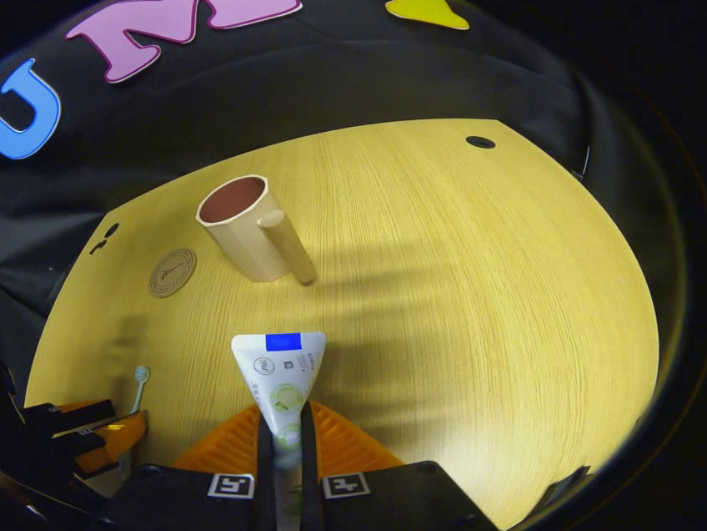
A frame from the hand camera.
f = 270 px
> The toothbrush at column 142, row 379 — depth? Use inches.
7.2 in
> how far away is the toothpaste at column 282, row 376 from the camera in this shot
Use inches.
4.5 in
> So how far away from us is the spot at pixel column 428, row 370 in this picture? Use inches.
6.7 in
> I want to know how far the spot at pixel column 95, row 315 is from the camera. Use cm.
27.3 cm
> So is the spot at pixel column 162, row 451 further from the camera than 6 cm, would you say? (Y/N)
Y
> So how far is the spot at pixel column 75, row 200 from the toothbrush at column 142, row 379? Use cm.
64.1 cm
